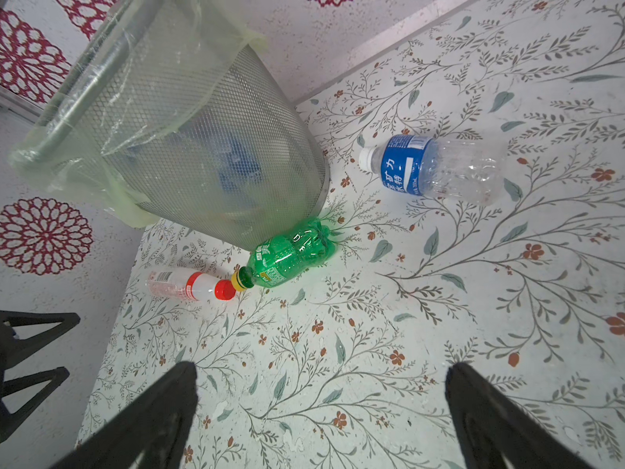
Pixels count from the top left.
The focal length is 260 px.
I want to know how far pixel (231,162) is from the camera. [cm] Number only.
29.2

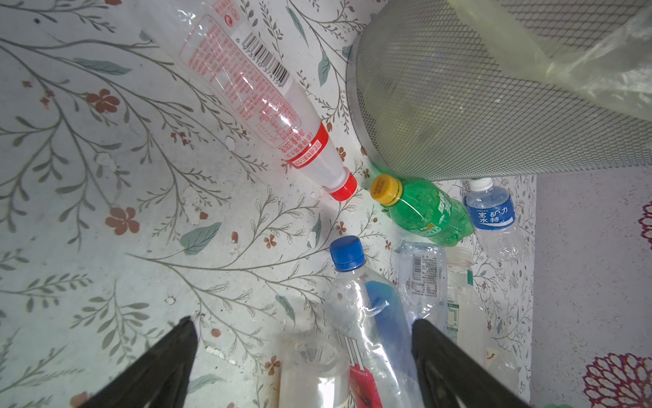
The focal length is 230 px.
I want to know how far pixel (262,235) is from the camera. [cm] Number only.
20.3

